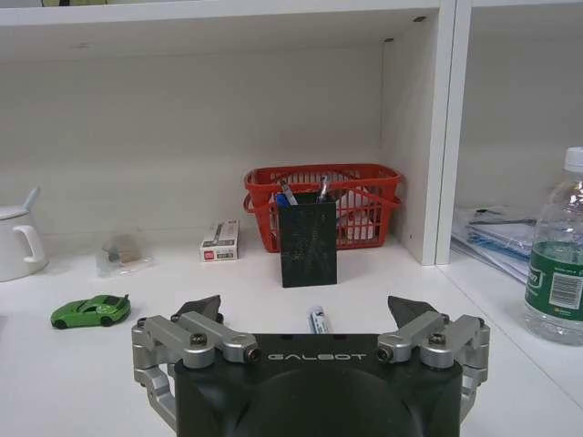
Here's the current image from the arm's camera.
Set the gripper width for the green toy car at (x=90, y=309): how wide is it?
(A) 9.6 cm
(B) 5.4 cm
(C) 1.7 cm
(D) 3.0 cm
(D) 3.0 cm
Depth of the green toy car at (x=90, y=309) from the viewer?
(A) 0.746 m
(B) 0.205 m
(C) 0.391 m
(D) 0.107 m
(C) 0.391 m
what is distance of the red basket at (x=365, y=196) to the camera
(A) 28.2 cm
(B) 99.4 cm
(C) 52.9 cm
(C) 52.9 cm
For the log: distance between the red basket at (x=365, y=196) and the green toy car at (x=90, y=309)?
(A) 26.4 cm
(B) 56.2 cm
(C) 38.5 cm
(C) 38.5 cm
